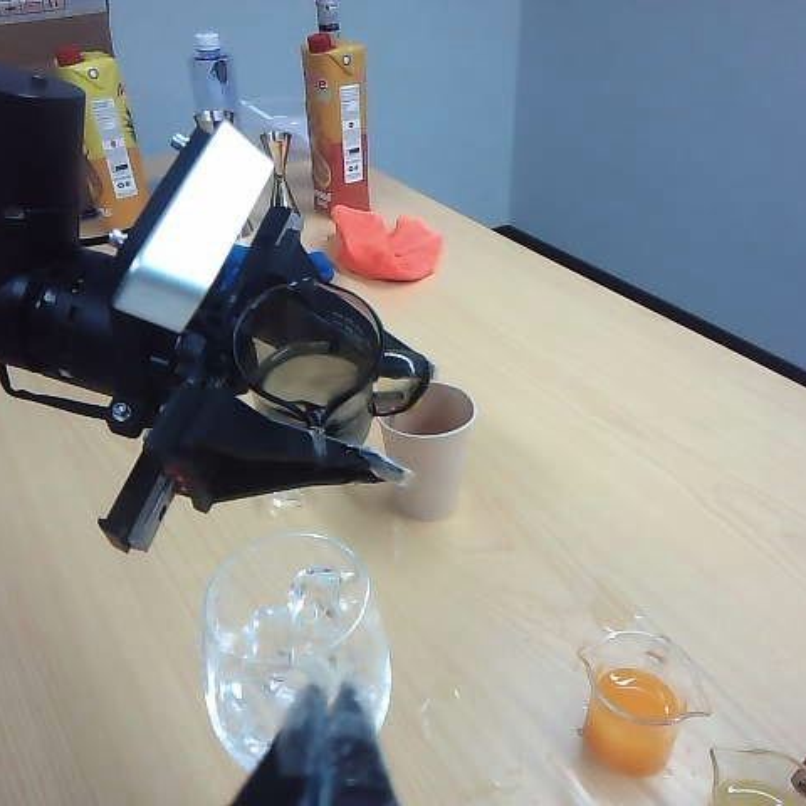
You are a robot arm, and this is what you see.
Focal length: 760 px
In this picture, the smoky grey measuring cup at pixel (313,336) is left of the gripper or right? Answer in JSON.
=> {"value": "left"}
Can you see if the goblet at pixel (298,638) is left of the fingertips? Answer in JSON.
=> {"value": true}
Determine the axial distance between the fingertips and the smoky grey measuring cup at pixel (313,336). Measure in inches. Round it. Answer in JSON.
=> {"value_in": 8}
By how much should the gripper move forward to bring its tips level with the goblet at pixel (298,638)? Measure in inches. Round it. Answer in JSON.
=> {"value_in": 6}
